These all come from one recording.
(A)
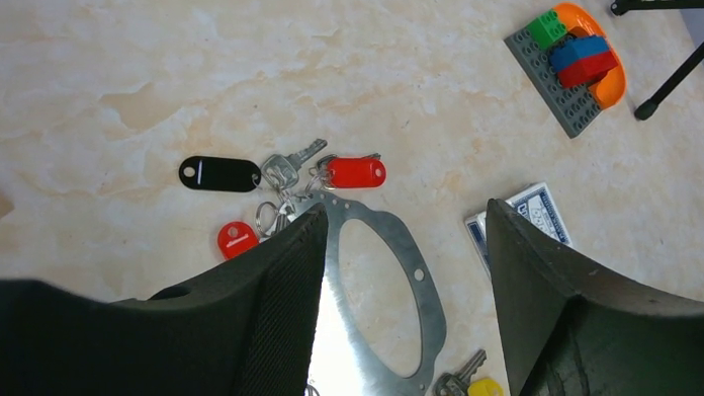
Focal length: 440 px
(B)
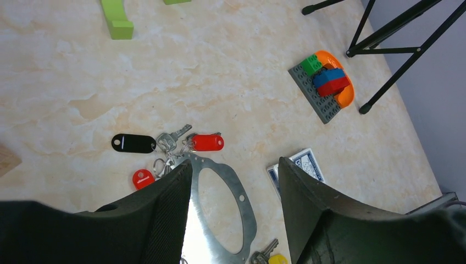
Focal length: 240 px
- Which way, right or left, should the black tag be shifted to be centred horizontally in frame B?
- Right
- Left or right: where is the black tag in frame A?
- Left
